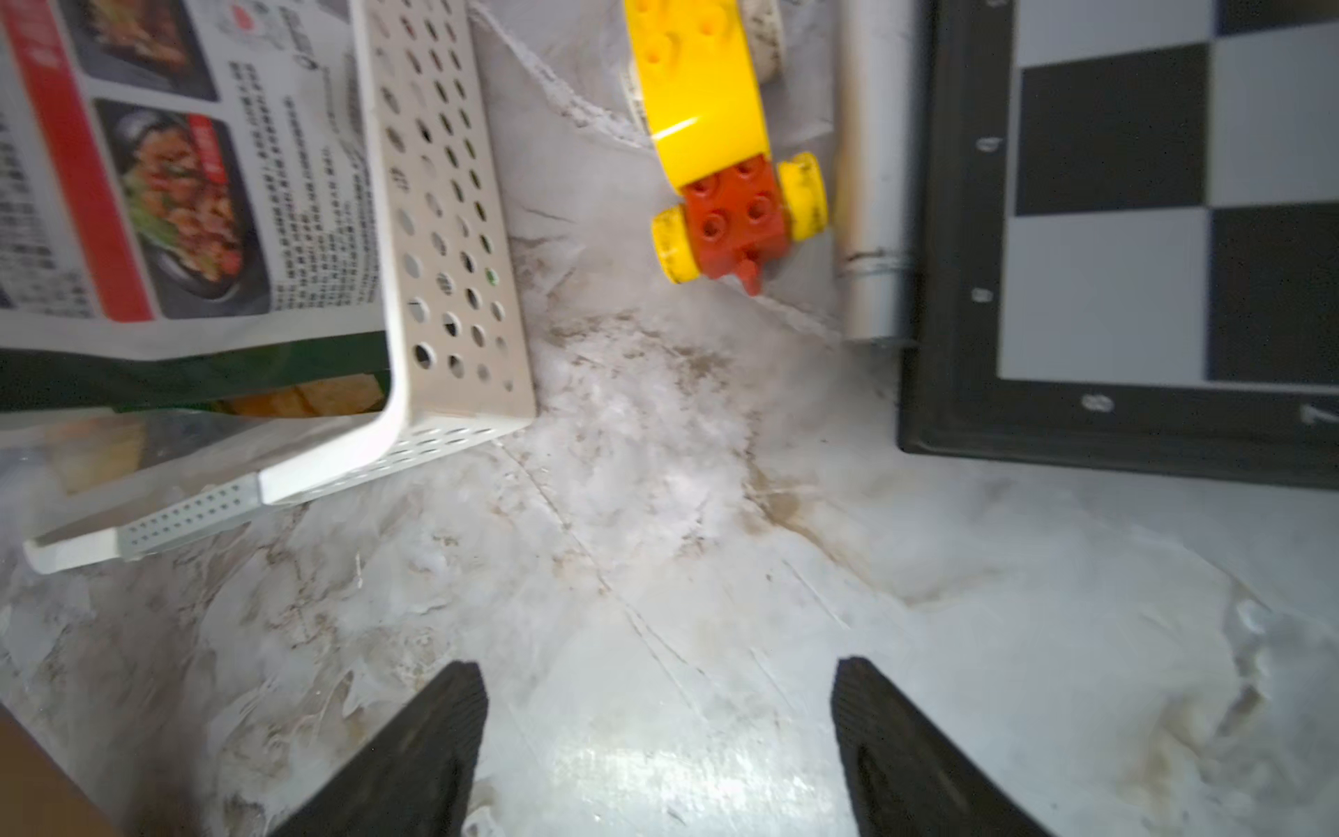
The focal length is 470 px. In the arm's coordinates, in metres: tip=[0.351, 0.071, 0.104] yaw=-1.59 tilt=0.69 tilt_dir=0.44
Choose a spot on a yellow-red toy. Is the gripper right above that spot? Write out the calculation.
Yellow-red toy: pixel (716, 144)
Spot straight below the gripper: (743, 592)
Gap right in the picture ≈ 0.005 m (measured parallel to the ground, though from here the point appears left of the landing spot)
Gap up in the picture ≈ 0.132 m
Picture right, in the arm's axes = (cos(yaw), sin(yaw)) = (cos(-1.59), sin(-1.59)) = (-0.019, -1.000)
Picture up, in the arm's axes = (-sin(yaw), cos(yaw)) = (1.000, -0.019)
Move = gap right × picture right + gap up × picture up = 0.005 × (-0.019, -1.000) + 0.132 × (1.000, -0.019) = (0.132, -0.008) m
Target = tip + move = (0.351, 0.071) + (0.132, -0.008) = (0.483, 0.063) m
Length of the move = √(0.132² + (-0.008)²) = 0.132 m
Lined up (within 0.02 m)? 0.132 ≥ 0.02, so no
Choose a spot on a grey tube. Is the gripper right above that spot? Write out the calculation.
Grey tube: pixel (870, 217)
Spot straight below the gripper: (743, 592)
Gap right in the picture ≈ 0.049 m
Gap up in the picture ≈ 0.116 m
Picture right, in the arm's axes = (cos(yaw), sin(yaw)) = (cos(-1.59), sin(-1.59)) = (-0.019, -1.000)
Picture up, in the arm's axes = (-sin(yaw), cos(yaw)) = (1.000, -0.019)
Move = gap right × picture right + gap up × picture up = 0.049 × (-0.019, -1.000) + 0.116 × (1.000, -0.019) = (0.115, -0.051) m
Target = tip + move = (0.351, 0.071) + (0.115, -0.051) = (0.466, 0.020) m
Length of the move = √(0.115² + (-0.051)²) = 0.126 m
Lined up (within 0.02 m)? 0.126 ≥ 0.02, so no
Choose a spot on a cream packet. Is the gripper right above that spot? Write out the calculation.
Cream packet: pixel (144, 182)
Spot straight below the gripper: (743, 592)
Gap right in the picture ≈ -0.109 m
Gap up in the picture ≈ 0.101 m
Picture right, in the arm's axes = (cos(yaw), sin(yaw)) = (cos(-1.59), sin(-1.59)) = (-0.019, -1.000)
Picture up, in the arm's axes = (-sin(yaw), cos(yaw)) = (1.000, -0.019)
Move = gap right × picture right + gap up × picture up = -0.109 × (-0.019, -1.000) + 0.101 × (1.000, -0.019) = (0.103, 0.107) m
Target = tip + move = (0.351, 0.071) + (0.103, 0.107) = (0.454, 0.178) m
Length of the move = √(0.103² + 0.107²) = 0.149 m
Lined up (within 0.02 m)? 0.149 ≥ 0.02, so no
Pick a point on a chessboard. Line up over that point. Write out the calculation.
Chessboard: pixel (1159, 217)
Spot straight below the gripper: (743, 592)
Gap right in the picture ≈ 0.113 m
Gap up in the picture ≈ 0.099 m
Picture right, in the arm's axes = (cos(yaw), sin(yaw)) = (cos(-1.59), sin(-1.59)) = (-0.019, -1.000)
Picture up, in the arm's axes = (-sin(yaw), cos(yaw)) = (1.000, -0.019)
Move = gap right × picture right + gap up × picture up = 0.113 × (-0.019, -1.000) + 0.099 × (1.000, -0.019) = (0.097, -0.115) m
Target = tip + move = (0.351, 0.071) + (0.097, -0.115) = (0.448, -0.044) m
Length of the move = √(0.097² + (-0.115)²) = 0.150 m
Lined up to begin with (within 0.02 m)? 0.150 ≥ 0.02, so no
